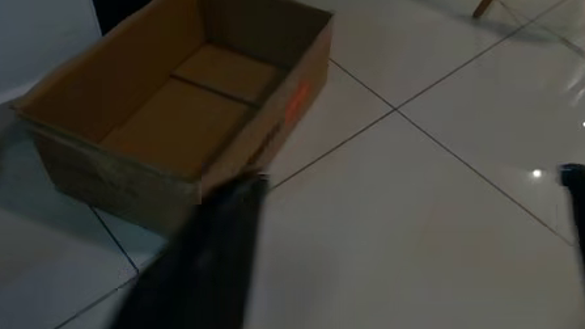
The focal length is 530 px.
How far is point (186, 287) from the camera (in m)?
0.072
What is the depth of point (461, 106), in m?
1.150
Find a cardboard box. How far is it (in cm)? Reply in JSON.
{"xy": [195, 89], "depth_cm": 105.6}
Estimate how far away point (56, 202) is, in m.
0.857
